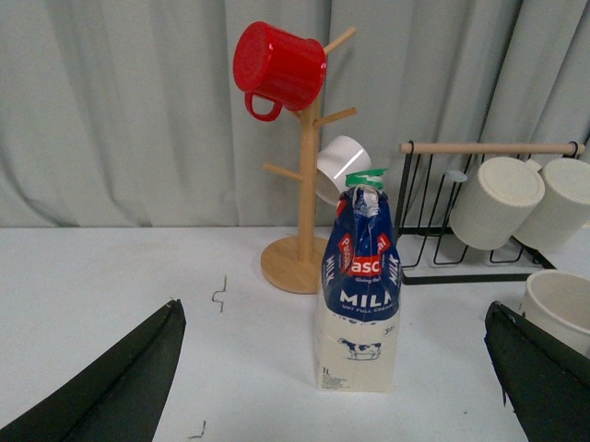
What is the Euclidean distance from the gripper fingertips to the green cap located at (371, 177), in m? 0.203 m
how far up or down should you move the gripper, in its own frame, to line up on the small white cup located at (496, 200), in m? down by 0.109 m
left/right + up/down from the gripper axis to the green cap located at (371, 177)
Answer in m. right by 0.052 m, down by 0.041 m
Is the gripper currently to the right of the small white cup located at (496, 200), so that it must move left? no
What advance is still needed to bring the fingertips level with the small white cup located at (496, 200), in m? 0.290 m
